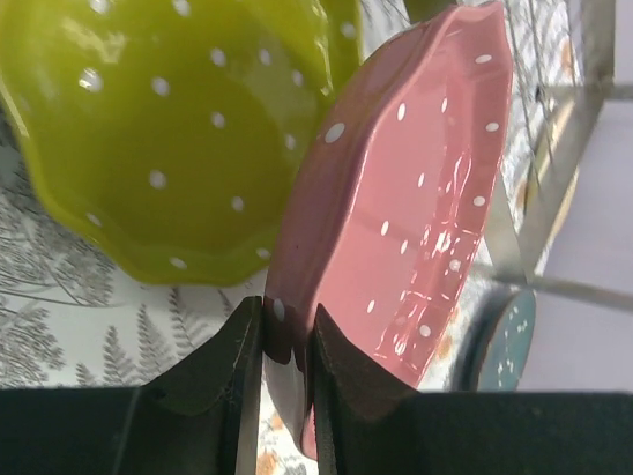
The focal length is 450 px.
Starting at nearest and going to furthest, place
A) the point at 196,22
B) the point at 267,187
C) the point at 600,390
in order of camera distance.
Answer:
the point at 196,22 < the point at 267,187 < the point at 600,390

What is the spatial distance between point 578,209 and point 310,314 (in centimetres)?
87.5

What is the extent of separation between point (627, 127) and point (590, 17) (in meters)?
0.45

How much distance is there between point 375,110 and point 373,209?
0.07 metres

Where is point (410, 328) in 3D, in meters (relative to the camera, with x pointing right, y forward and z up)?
(0.055, 0.265, -0.053)

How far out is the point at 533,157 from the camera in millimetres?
626

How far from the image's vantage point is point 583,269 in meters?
0.81

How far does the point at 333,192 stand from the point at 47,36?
0.12 meters

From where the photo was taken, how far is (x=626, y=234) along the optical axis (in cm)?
79.6

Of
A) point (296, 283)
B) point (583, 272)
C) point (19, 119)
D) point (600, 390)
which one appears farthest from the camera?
point (583, 272)

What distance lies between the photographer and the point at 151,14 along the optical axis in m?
0.18

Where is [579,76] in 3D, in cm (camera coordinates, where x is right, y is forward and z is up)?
(31.3, 56.2, 19.1)

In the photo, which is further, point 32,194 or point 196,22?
point 196,22

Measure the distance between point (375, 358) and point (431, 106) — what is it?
5.02 inches

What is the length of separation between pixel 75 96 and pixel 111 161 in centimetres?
2.7

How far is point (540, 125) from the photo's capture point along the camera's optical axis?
62.4cm

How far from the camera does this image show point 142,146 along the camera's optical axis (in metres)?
0.19

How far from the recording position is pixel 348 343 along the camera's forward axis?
0.339 feet

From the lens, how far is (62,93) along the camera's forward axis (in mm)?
161

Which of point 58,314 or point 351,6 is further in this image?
point 351,6

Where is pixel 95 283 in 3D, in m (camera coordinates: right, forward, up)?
(-0.098, 0.194, -0.020)

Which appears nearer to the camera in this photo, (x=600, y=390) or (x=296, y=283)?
(x=296, y=283)

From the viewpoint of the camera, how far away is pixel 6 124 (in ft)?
0.52
